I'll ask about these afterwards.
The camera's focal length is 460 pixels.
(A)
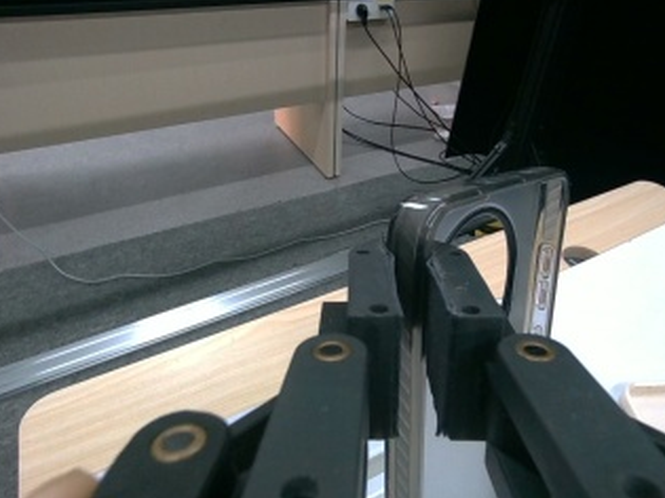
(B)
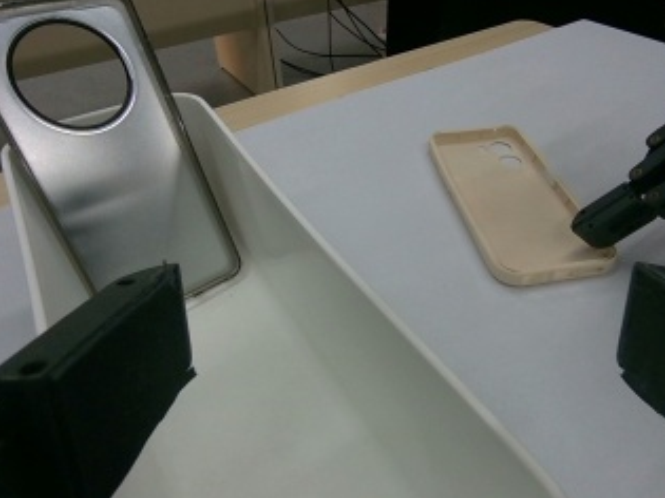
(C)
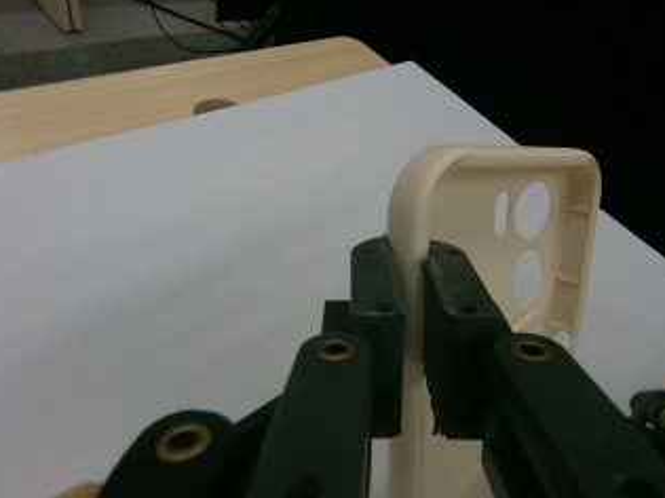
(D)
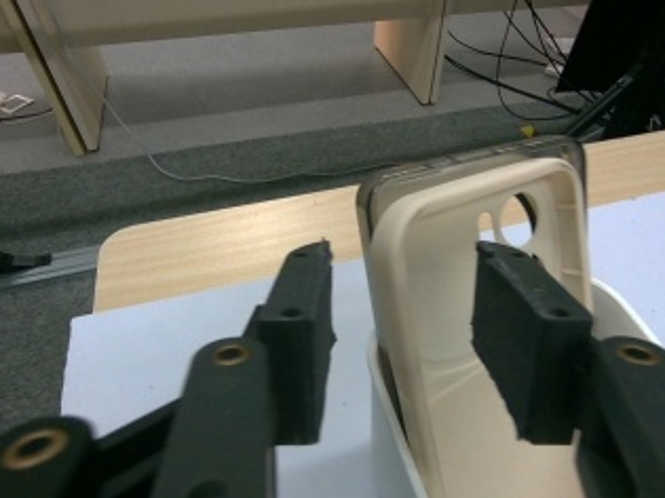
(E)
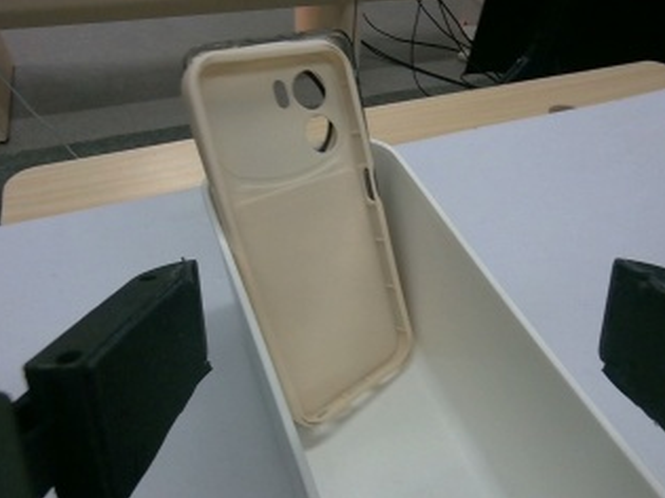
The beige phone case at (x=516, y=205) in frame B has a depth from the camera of 1 ft.
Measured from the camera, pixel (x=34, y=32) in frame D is 4 ft away.
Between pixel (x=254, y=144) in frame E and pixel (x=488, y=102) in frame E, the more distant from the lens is pixel (x=488, y=102) in frame E.
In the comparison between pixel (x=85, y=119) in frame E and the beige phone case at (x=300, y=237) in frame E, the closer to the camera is the beige phone case at (x=300, y=237) in frame E.
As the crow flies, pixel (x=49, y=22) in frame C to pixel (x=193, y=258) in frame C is 5 ft.
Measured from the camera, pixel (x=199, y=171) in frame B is 1 ft away.
